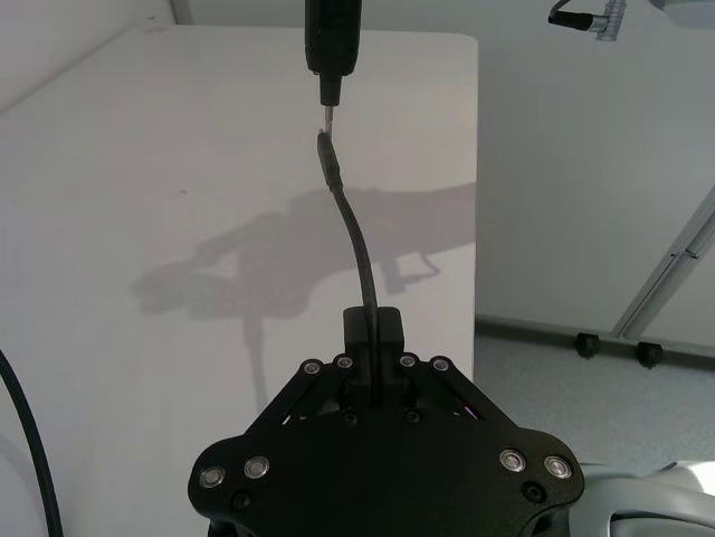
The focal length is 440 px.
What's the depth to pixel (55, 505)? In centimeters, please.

20.4cm

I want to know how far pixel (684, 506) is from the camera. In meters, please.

0.609m

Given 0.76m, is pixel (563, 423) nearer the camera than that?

No

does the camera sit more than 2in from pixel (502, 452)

Yes

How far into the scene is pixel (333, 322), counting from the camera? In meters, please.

0.272m

